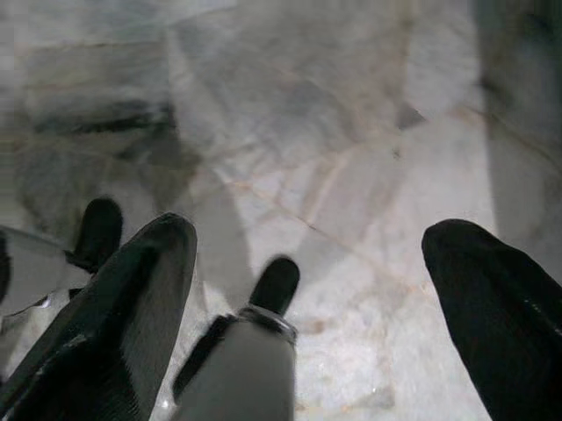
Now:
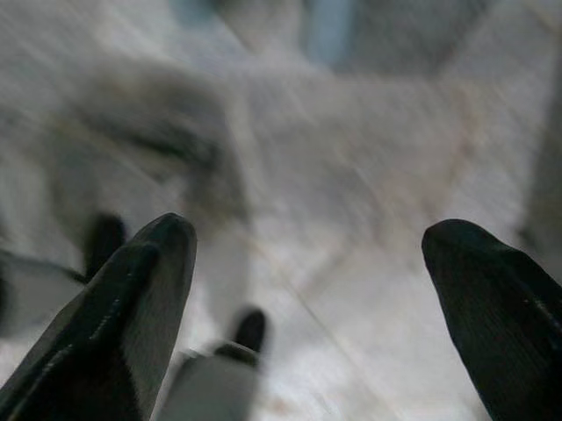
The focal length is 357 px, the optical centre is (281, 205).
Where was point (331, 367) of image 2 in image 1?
[353, 273]
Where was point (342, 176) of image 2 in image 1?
[300, 91]
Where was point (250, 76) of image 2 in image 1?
[177, 27]
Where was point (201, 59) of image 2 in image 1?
[123, 27]
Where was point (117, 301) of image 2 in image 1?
on the gripper
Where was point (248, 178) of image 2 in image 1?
[211, 124]
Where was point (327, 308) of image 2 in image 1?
[330, 219]
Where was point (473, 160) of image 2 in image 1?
[418, 32]
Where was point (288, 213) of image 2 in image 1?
[261, 144]
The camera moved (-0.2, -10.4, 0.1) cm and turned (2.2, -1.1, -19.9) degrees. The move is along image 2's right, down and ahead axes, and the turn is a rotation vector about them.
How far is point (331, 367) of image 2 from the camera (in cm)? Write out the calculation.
Match in image 1: (353, 273)
Lens distortion: small
Without the rotation = (353, 273) rotated by (-2.2, 1.1, 19.9) degrees = (331, 309)
Disparity in y = 309 - 367 = -58 px
Pixels from centre = 309 - 205 = 104 px
Depth = (focal length * move down - pixels from centre * move ahead) / disparity = (357 * (-10.4) - 104 * 0.1) / (-58) = (-3712.8 - 10.4) / (-58) = -3723.2 / (-58) = 64.2 cm
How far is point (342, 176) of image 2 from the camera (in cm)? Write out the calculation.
Match in image 1: (300, 91)
Lens distortion: small
Without the rotation = (300, 91) rotated by (-2.2, 1.1, 19.9) degrees = (342, 120)
Disparity in y = 120 - 176 = -56 px
Pixels from centre = 120 - 205 = -85 px
Depth = (focal length * move down - pixels from centre * move ahead) / disparity = (357 * (-10.4) - (-85) * 0.1) / (-56) = (-3712.8 - (-8.5)) / (-56) = -3704.3 / (-56) = 66.1 cm
